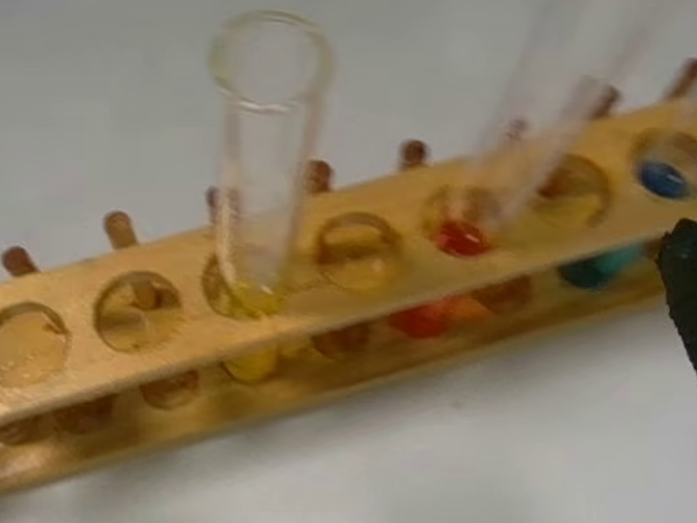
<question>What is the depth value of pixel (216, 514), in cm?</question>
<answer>Somewhere near 28.8 centimetres.</answer>
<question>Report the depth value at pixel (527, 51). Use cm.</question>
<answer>Somewhere near 36.0 centimetres.</answer>
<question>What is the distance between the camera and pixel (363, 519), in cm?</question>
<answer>Looks like 29.1 centimetres.</answer>
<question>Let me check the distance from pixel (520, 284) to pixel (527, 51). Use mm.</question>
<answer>Around 104 millimetres.</answer>
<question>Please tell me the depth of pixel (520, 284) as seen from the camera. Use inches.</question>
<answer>Somewhere near 12.3 inches.</answer>
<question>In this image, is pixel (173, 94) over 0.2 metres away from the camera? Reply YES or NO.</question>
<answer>YES</answer>
